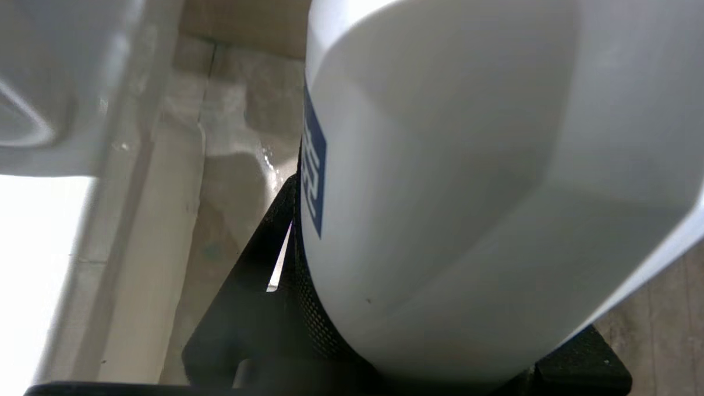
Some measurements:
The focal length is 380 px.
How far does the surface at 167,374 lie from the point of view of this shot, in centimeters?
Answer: about 49.1 cm
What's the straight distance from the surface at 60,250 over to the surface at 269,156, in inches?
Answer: about 18.9 in
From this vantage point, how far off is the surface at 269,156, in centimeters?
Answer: about 60.7 cm
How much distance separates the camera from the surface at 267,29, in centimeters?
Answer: about 59.1 cm
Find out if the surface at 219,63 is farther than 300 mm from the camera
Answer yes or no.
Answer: yes
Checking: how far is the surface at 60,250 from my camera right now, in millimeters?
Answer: about 135 mm
